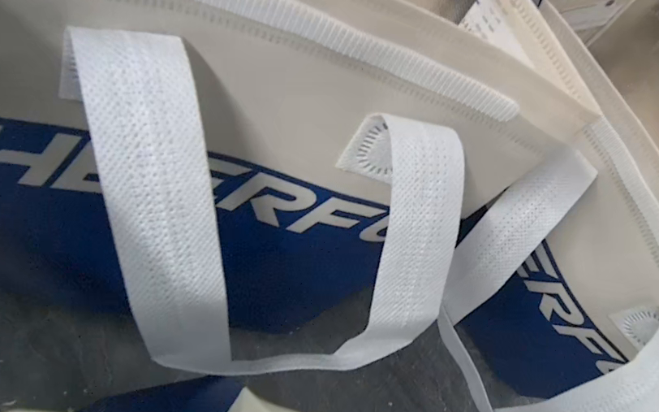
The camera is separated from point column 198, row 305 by 180 mm.
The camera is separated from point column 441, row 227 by 177 mm.
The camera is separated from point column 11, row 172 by 205 mm.
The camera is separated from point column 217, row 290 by 178 mm.
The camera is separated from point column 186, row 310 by 180 mm.
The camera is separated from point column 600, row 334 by 260 mm.
